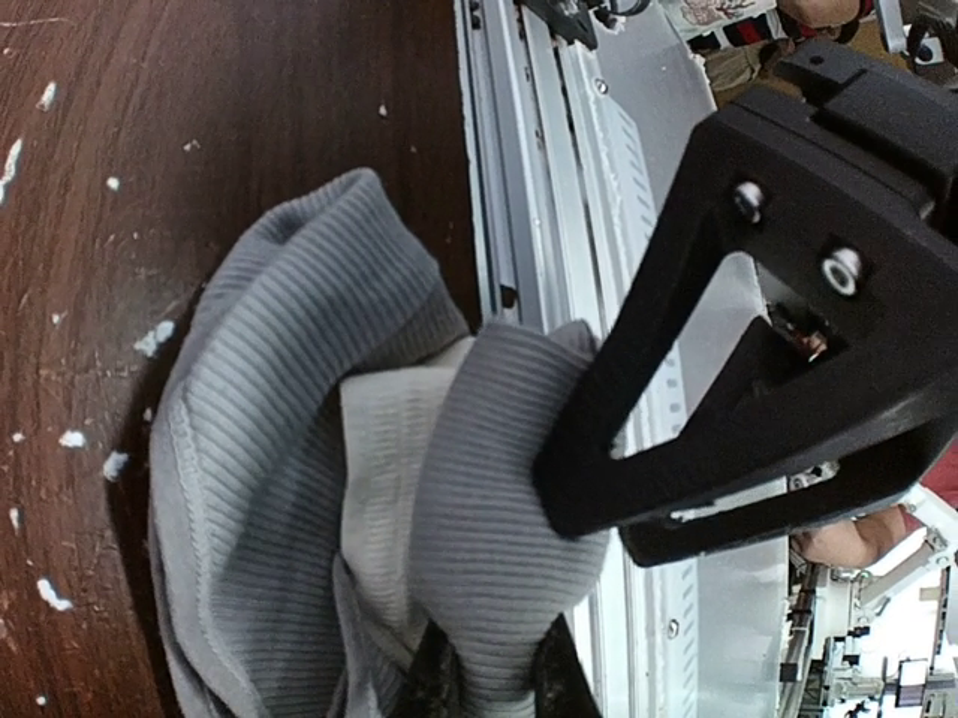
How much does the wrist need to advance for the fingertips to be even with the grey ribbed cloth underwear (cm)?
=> 1.5 centimeters
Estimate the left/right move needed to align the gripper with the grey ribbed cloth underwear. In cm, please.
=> left: 2.9 centimeters
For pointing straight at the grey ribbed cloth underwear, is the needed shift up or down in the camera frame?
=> up
